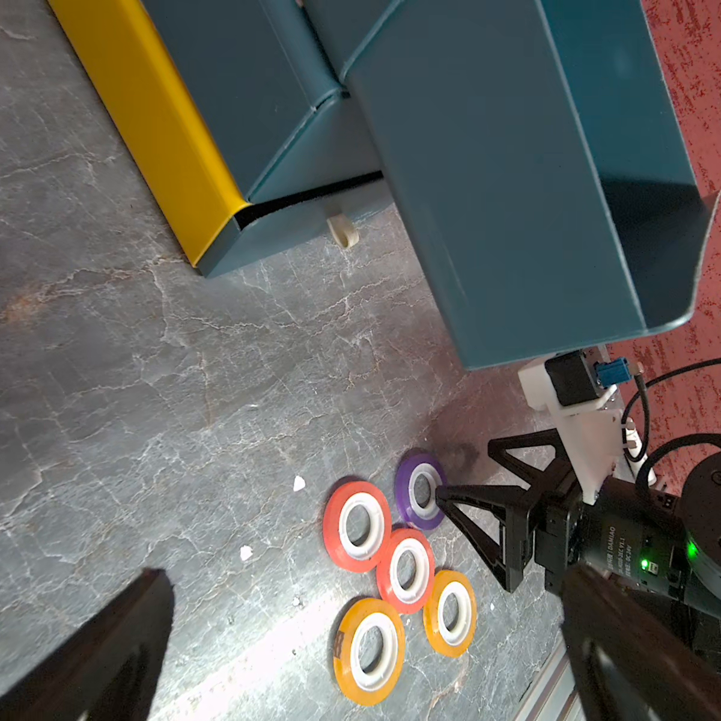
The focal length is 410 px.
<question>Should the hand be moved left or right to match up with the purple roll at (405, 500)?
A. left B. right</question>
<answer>B</answer>
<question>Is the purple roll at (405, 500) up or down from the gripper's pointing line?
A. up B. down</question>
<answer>B</answer>
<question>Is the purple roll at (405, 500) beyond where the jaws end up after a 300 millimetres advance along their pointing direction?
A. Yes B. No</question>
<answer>B</answer>
